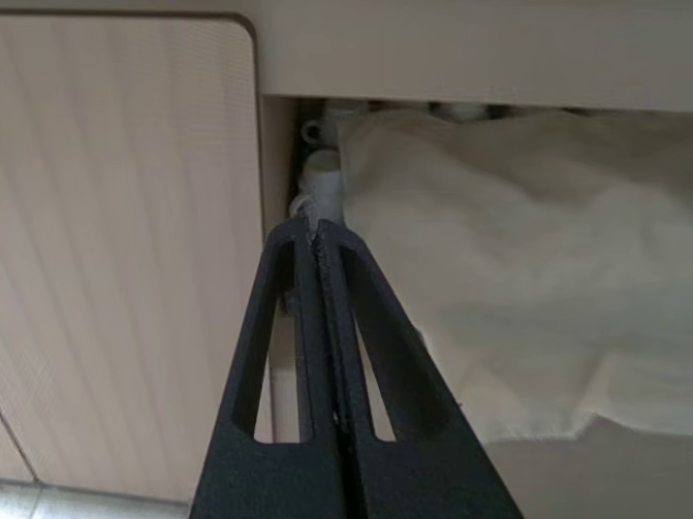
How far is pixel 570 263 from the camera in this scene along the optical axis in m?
0.802

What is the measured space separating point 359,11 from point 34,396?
68.8cm

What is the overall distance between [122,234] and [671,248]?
0.589 meters

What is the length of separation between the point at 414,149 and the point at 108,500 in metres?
0.771

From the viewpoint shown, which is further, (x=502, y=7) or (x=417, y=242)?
(x=417, y=242)

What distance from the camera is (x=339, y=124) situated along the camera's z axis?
861 mm

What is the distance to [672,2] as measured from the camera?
0.498 metres

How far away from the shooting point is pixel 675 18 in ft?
1.658

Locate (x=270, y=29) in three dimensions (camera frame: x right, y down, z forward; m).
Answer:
(-0.061, -0.180, 0.522)

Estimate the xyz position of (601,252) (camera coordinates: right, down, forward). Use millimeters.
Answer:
(281, -8, 793)

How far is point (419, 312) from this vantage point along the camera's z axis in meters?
0.815

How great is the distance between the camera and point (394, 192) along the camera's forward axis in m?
0.810

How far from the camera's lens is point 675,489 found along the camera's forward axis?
0.951 meters

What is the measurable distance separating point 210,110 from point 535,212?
0.412 m

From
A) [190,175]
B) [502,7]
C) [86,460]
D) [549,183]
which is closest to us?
[502,7]

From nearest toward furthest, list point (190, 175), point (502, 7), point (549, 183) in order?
point (502, 7)
point (190, 175)
point (549, 183)

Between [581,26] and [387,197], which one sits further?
[387,197]

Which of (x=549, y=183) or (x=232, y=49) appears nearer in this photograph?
(x=232, y=49)

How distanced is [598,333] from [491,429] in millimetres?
170

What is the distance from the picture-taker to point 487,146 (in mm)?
846

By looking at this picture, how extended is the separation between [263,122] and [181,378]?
0.387 meters

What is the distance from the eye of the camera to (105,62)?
0.529m

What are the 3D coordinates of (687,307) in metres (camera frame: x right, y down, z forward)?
(0.379, 0.055, 0.809)
